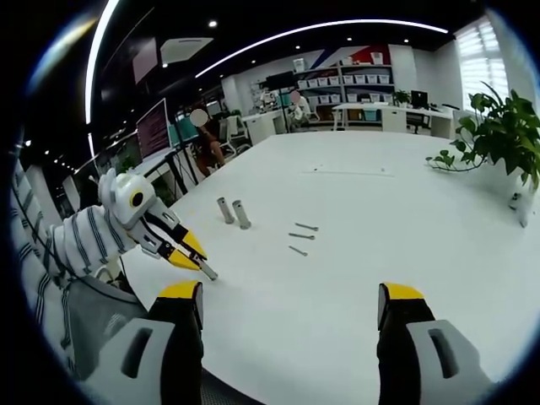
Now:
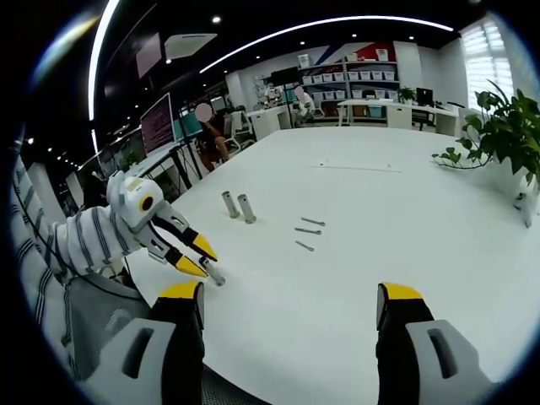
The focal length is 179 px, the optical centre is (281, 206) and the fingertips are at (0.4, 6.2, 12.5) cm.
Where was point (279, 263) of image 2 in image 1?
[274, 268]
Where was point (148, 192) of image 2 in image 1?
[138, 188]
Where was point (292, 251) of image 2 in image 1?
[286, 256]
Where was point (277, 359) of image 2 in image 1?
[273, 360]
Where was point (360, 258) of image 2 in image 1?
[354, 262]
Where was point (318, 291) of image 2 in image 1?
[313, 295]
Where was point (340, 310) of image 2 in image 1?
[335, 313]
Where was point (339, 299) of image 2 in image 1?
[334, 302]
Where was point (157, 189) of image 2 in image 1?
[148, 185]
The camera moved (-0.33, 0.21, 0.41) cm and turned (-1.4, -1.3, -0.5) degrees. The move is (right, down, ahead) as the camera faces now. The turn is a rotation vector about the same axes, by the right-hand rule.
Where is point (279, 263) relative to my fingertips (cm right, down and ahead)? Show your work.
In image 1: (274, 268)
Lens distortion: small
With the camera's turn undone = (274, 268) rotated by (1.4, 1.3, 0.5) degrees = (278, 263)
Shift in x = 278 - 279 = -1 px, too small to triangulate
Estimated depth ≈ 28.4 cm
Right of the camera ≈ -0.4 cm
Down from the camera ≈ 9.5 cm
Offset = (right, down, depth) - fingertips = (-0.4, 9.5, 28.4) - (0.4, 6.2, 12.5) = (-0.8, 3.3, 15.9) cm
Between the fingers? no
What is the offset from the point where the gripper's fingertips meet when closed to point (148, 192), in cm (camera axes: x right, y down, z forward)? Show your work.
In image 1: (138, 188)
Lens distortion: too large to triangulate
Estimated depth ≈ 19.2 cm
Right of the camera ≈ -18.0 cm
Down from the camera ≈ -1.8 cm
Offset = (right, down, depth) - fingertips = (-18.0, -1.8, 19.2) - (0.4, 6.2, 12.5) = (-18.4, -8.0, 6.7) cm
Between the fingers? no
